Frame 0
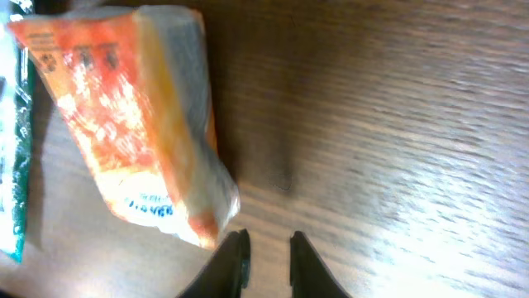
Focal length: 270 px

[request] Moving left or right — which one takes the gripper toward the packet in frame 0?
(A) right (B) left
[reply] B
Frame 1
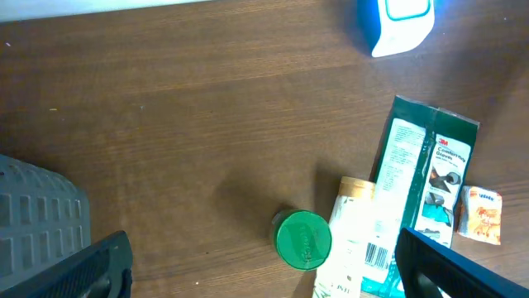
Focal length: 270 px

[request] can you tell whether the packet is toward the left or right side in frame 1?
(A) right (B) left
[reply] A
